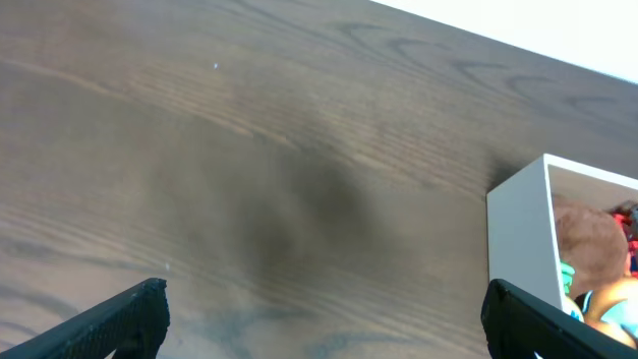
From where this photo was taken, how far away is point x=572, y=122 (inches)?
Answer:
20.4in.
Determine whether point x=235, y=287 or point x=266, y=171 is closer to the camera.
Answer:
Point x=235, y=287, by the look of it.
How far back from the lens is point x=561, y=147 (inches)?
Answer:
Roughly 19.3in from the viewpoint.
Compared with point x=463, y=114, is point x=41, y=176 farther from the camera?
Answer:
no
Camera distance of point x=271, y=252 (inches)?
Answer:
Close to 13.7in.
dist point x=271, y=252 to point x=561, y=147 (inches)?
Answer:
roughly 17.9in
